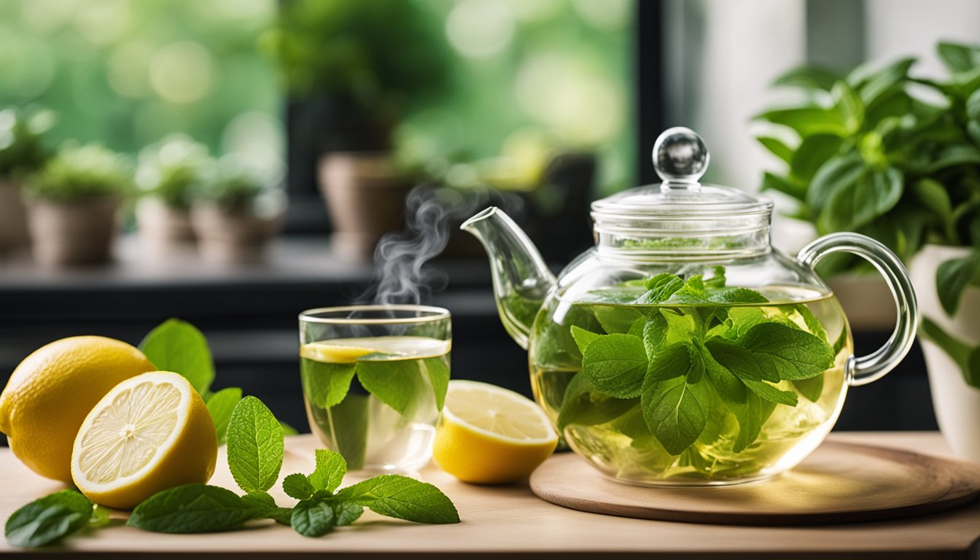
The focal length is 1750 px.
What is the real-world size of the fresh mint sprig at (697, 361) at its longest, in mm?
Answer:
Approximately 116 millimeters
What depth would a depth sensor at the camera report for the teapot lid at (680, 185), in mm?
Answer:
Approximately 857 millimeters
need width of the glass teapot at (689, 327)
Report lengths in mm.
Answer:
Approximately 187 millimeters
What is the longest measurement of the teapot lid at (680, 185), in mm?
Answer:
Approximately 86 millimeters
